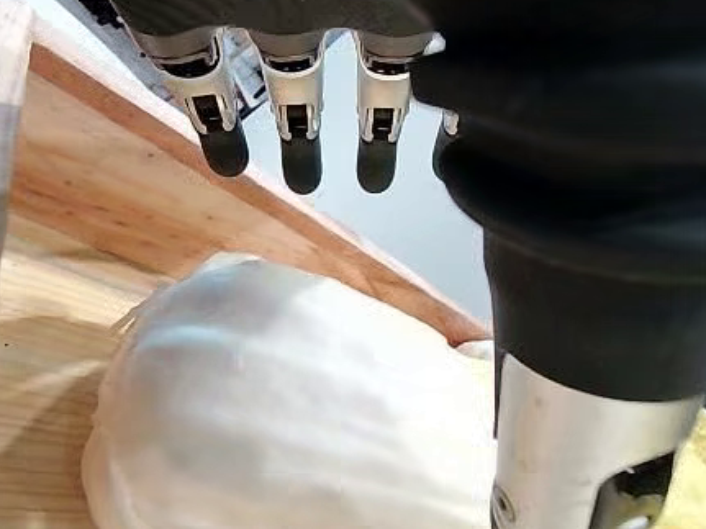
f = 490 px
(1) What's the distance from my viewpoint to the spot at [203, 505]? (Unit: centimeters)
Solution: 10.9 centimeters.
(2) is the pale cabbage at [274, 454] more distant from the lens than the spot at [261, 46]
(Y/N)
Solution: N.
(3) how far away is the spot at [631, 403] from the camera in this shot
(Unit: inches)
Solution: 2.5 inches.
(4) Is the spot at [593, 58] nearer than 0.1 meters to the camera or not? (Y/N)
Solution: Y.
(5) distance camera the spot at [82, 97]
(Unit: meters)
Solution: 0.169 meters.
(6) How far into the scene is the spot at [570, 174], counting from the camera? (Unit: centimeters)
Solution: 5.6 centimeters.
